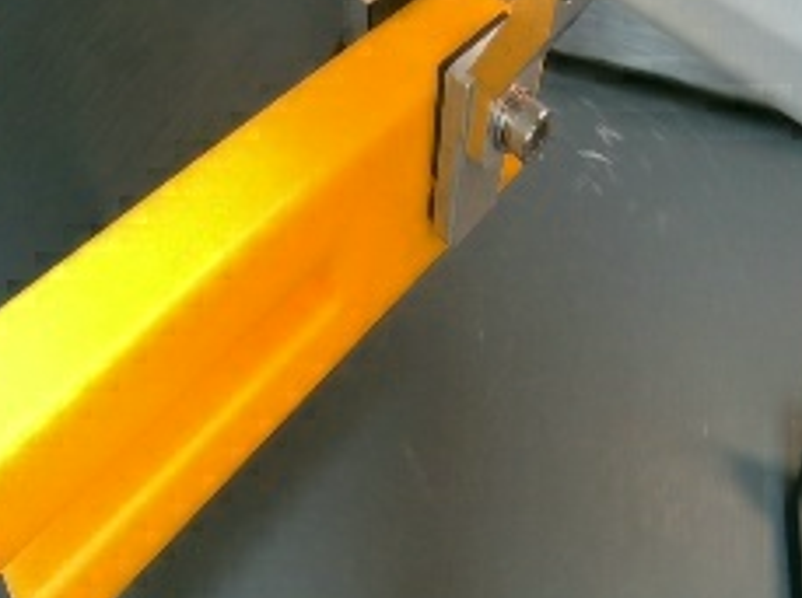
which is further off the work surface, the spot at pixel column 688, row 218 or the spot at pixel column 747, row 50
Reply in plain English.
Of the spot at pixel column 688, row 218 and the spot at pixel column 747, row 50, the spot at pixel column 747, row 50 is higher.
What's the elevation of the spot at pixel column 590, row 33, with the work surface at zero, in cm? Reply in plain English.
The spot at pixel column 590, row 33 is 1.6 centimeters above the work surface.
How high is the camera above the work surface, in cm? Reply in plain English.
The lens's height over the work surface is 16.8 centimeters.
